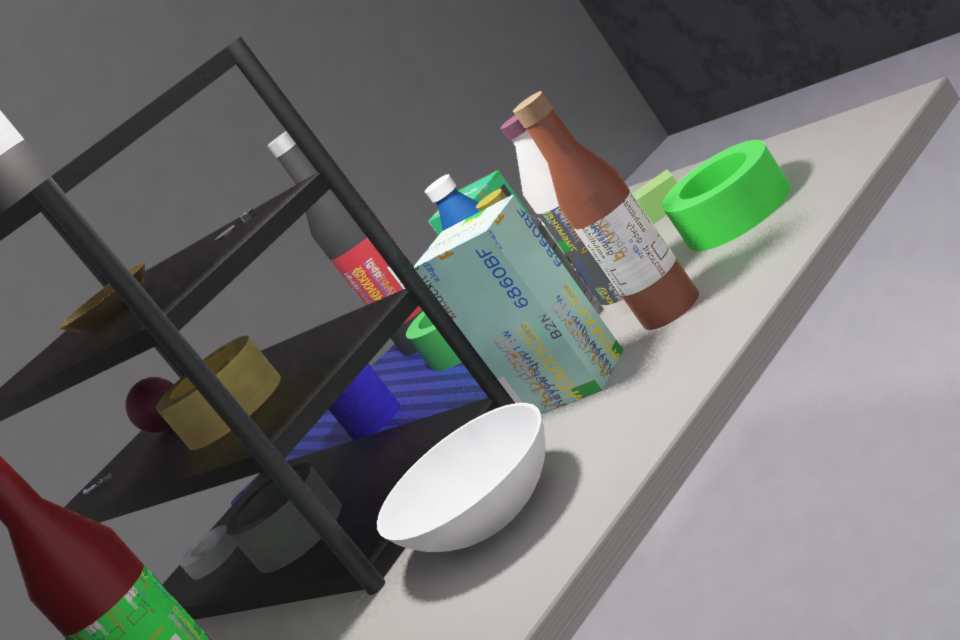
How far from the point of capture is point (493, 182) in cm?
147.0

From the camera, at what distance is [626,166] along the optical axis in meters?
4.899

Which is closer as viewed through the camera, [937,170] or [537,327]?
[537,327]

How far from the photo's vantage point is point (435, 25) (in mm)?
4491

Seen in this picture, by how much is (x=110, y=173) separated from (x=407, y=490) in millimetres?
2934

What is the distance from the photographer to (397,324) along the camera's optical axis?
116.1 centimetres

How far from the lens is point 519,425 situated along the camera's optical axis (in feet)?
3.542

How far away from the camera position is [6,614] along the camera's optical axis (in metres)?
3.479

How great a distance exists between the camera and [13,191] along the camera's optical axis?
3.672 feet

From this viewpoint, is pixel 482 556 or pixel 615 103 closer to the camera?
pixel 482 556

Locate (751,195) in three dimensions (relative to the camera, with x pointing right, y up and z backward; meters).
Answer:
(0.254, 0.117, -1.215)

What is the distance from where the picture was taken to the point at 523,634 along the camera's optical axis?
2.831 feet

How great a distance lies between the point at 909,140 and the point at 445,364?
0.543 m

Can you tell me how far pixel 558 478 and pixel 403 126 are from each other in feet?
11.293

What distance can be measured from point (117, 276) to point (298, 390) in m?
0.214

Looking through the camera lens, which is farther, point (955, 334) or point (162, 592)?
point (955, 334)

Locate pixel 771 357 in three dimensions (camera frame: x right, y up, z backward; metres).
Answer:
(0.233, -0.030, -1.037)

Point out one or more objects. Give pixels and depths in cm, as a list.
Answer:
- ball [146,404]: 129.3 cm
- bottle [610,221]: 112.3 cm
